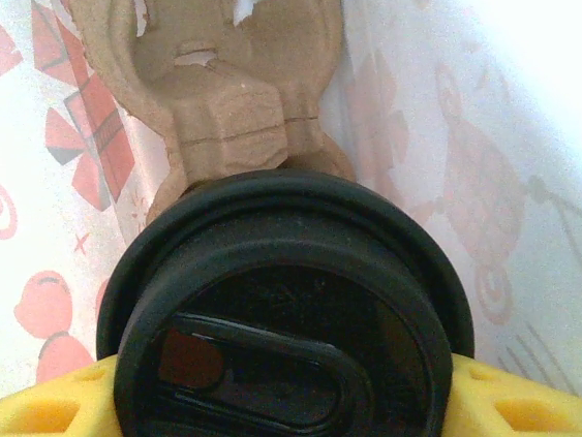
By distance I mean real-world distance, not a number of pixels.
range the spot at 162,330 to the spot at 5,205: 3.2 in
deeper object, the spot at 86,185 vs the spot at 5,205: The spot at 86,185
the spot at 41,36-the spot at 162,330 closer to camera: The spot at 162,330
